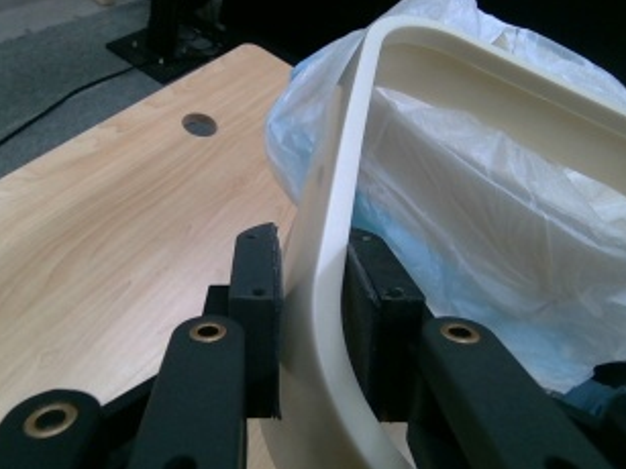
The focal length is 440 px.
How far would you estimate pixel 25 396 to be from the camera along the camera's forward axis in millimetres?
334

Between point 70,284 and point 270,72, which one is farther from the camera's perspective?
point 270,72

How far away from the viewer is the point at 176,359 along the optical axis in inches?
2.51

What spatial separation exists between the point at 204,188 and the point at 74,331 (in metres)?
0.23

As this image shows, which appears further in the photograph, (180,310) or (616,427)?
(180,310)

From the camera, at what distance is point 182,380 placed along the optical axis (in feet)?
0.20

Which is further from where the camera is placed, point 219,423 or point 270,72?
point 270,72

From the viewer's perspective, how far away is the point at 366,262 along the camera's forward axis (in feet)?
0.30

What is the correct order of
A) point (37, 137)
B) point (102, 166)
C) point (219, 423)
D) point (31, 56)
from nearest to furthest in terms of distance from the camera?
1. point (219, 423)
2. point (102, 166)
3. point (37, 137)
4. point (31, 56)

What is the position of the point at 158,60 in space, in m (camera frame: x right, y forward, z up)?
(-0.616, 1.698, 0.692)

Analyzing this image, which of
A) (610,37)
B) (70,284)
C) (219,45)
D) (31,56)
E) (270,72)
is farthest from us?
(219,45)

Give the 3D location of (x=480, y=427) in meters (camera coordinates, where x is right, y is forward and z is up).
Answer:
(0.020, 0.056, -0.023)

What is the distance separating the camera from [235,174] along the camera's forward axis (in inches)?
22.31

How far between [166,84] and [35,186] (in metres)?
1.31

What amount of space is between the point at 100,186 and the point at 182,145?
125 millimetres

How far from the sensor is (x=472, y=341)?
0.07 meters

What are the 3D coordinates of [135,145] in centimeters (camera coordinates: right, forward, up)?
(-22.4, 53.7, 11.2)

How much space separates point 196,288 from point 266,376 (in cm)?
38.6

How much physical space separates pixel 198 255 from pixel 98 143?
199 millimetres

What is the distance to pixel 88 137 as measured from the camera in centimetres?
52.0

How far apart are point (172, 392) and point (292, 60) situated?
1.71m

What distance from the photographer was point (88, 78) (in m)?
1.52

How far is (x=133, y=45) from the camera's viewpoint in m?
1.70
